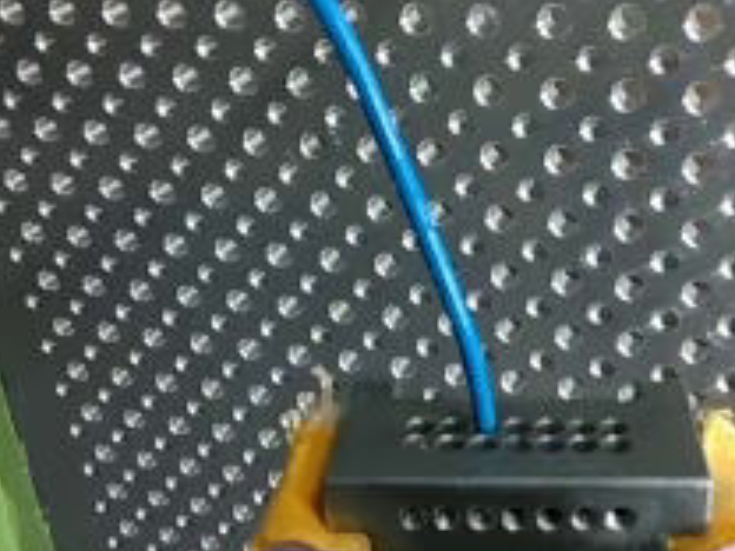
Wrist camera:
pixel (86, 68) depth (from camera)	0.363 metres
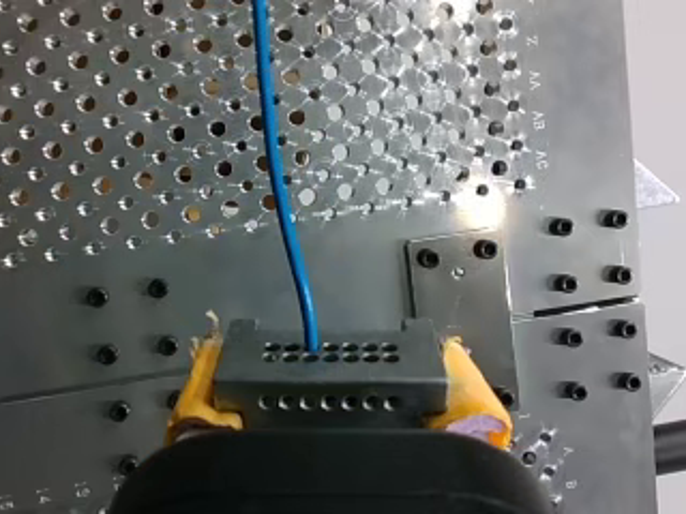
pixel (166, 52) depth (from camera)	0.318 metres
